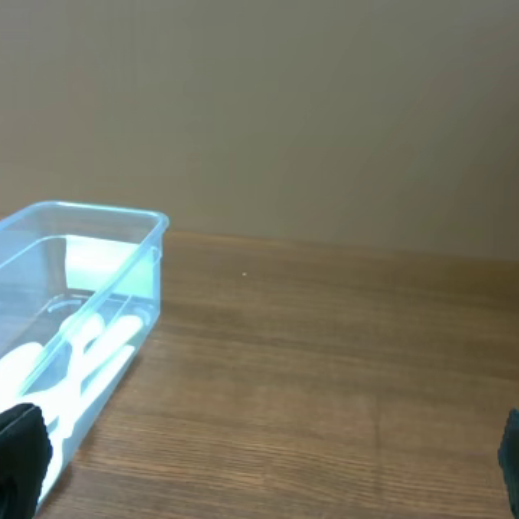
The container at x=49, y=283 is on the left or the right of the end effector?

left

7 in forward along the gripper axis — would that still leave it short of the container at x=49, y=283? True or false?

True.

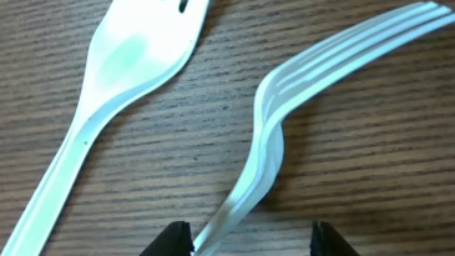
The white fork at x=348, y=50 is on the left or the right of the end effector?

right

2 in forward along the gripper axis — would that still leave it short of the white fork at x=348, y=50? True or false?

False.

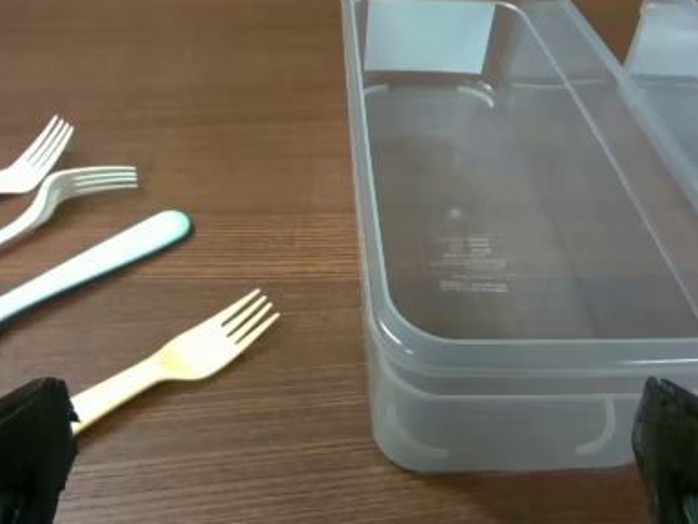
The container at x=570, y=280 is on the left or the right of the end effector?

right

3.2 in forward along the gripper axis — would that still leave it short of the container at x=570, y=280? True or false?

True.

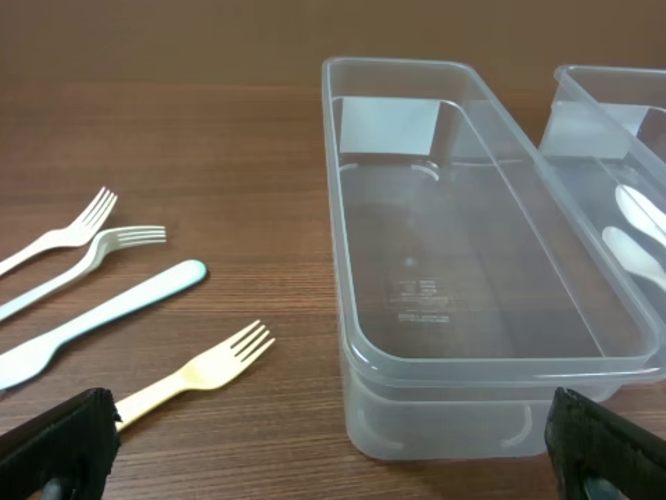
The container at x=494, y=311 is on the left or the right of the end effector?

right

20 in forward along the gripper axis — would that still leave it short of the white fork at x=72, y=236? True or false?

False.

